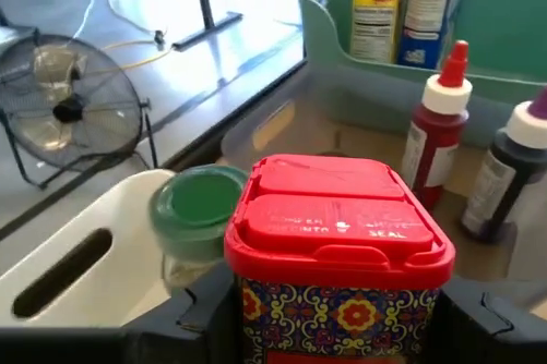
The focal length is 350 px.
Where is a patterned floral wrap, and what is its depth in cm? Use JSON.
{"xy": [312, 320], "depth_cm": 7.1}
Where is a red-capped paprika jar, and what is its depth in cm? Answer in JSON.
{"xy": [340, 251], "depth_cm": 6.6}
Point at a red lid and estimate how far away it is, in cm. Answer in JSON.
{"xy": [332, 227], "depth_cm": 7.2}
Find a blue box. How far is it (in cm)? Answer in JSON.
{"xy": [431, 23], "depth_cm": 32.9}
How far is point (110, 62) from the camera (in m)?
1.36
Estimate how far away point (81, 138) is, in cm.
144.8
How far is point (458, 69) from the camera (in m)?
0.21
